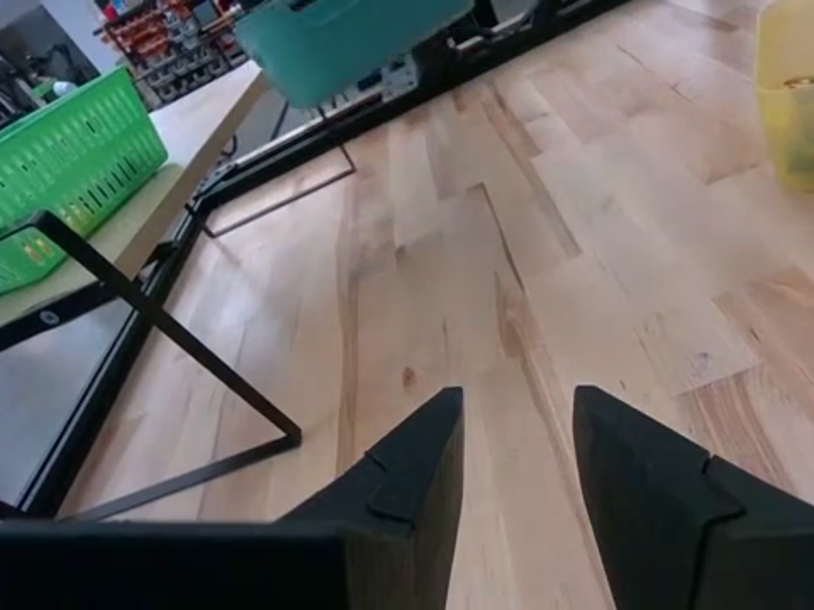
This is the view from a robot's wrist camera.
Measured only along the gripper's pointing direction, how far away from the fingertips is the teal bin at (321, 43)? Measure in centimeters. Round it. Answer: 26 centimeters or so.
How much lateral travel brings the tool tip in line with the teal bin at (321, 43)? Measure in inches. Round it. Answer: It comes to 4 inches left.
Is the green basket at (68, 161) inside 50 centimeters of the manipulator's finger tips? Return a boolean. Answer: true
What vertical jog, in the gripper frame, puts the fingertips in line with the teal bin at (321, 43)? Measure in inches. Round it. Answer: Move the gripper 4 inches up.
